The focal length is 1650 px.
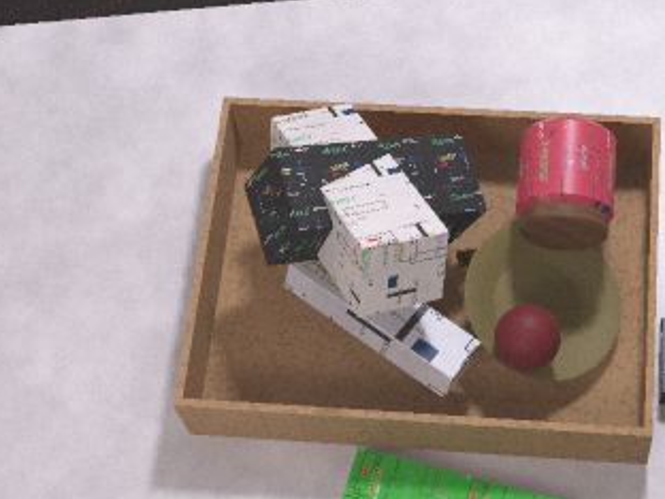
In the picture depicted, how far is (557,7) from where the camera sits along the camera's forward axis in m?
1.62

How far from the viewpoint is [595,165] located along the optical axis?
1398 millimetres

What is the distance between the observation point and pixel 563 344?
4.748 ft

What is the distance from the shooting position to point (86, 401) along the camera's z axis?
4.900 ft

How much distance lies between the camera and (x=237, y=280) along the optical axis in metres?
1.52

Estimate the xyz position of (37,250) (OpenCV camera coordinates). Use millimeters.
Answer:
(-276, 1, 1564)

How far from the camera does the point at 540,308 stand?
1.39 m

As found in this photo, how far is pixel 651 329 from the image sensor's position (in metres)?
1.38

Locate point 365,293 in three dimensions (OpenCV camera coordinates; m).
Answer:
(0.027, 0.035, 1.326)

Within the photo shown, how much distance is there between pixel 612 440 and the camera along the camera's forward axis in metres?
1.36
